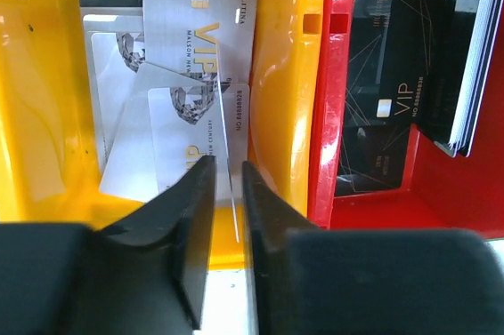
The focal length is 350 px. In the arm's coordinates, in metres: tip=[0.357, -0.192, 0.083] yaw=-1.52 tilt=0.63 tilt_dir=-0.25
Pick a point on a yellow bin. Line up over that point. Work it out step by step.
Yellow bin: at (24, 86)
Spot straight below the gripper: (210, 134)
Error right in the picture ~ -0.074 m
Error up in the picture ~ 0.038 m
Picture right, in the arm's axes = (cos(yaw), sin(yaw)) = (cos(-1.52), sin(-1.52)) = (0.051, -0.999)
Picture up, in the arm's axes = (-sin(yaw), cos(yaw)) = (0.999, 0.051)
Move = error right * picture right + error up * picture up = -0.074 * (0.051, -0.999) + 0.038 * (0.999, 0.051) = (0.034, 0.076) m
Target = tip + move = (0.357, -0.192) + (0.034, 0.076) = (0.391, -0.116) m
Length of the move = sqrt(0.034**2 + 0.076**2) = 0.083 m
Already lined up (within 0.02 m)? 0.083 >= 0.02, so no
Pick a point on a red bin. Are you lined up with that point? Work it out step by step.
Red bin: at (327, 86)
Spot straight below the gripper: (210, 134)
Error right in the picture ~ 0.038 m
Error up in the picture ~ 0.036 m
Picture right, in the arm's axes = (cos(yaw), sin(yaw)) = (cos(-1.52), sin(-1.52)) = (0.051, -0.999)
Picture up, in the arm's axes = (-sin(yaw), cos(yaw)) = (0.999, 0.051)
Move = error right * picture right + error up * picture up = 0.038 * (0.051, -0.999) + 0.036 * (0.999, 0.051) = (0.038, -0.036) m
Target = tip + move = (0.357, -0.192) + (0.038, -0.036) = (0.395, -0.228) m
Length of the move = sqrt(0.038**2 + (-0.036)**2) = 0.052 m
Lined up (within 0.02 m)? 0.052 >= 0.02, so no
